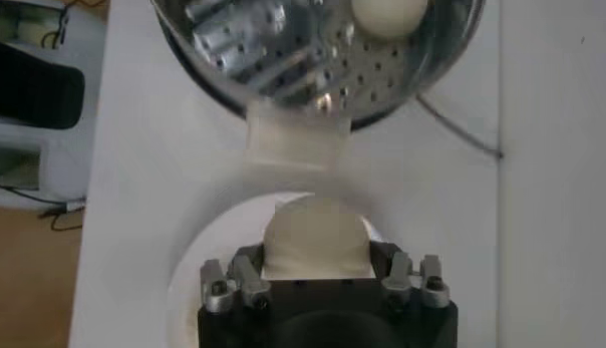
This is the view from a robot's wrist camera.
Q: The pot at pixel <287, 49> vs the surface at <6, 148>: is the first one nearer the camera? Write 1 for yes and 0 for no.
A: 1
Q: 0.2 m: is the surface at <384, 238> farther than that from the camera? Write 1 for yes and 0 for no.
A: 1
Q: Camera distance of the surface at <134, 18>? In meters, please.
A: 0.455 m
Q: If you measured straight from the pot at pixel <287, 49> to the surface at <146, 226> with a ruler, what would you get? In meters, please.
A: 0.286 m
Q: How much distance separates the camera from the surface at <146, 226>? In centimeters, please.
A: 43.0 cm
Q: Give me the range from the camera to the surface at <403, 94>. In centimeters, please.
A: 26.9 cm
